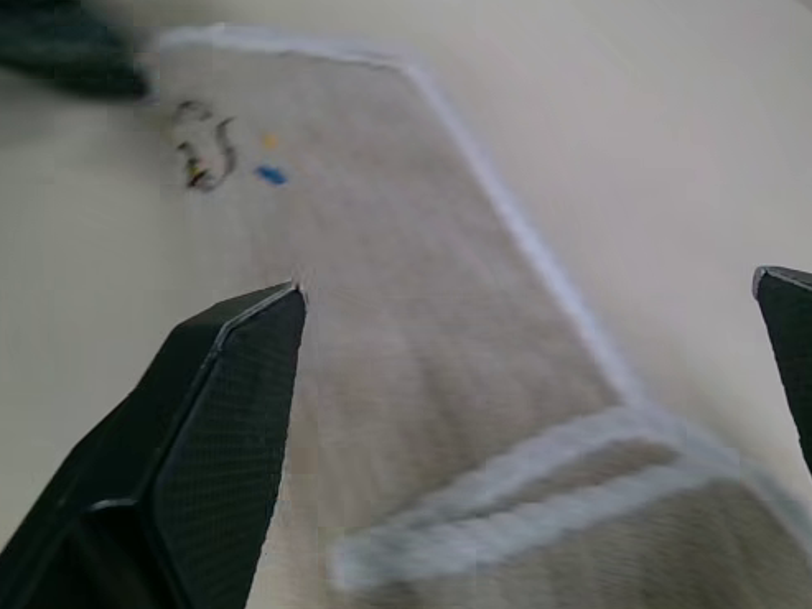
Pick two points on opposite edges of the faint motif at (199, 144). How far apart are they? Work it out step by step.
Physical size ≈ 1.9 cm
Edge pixels: (175, 147), (229, 141)
Size in pixels = √((229 - 175)² + (147 - 141)²) = 54 px
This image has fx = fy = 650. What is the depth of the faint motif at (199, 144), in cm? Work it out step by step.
Depth = focal length · physical size / size in pixels = 650 · 1.9 / 54 = 22.9 cm
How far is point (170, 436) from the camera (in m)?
0.061
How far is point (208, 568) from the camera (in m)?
0.066
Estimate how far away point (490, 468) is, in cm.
17.0
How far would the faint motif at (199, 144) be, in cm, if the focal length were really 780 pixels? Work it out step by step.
Depth = focal length · physical size / size in pixels = 780 · 1.9 / 54 = 27.4 cm
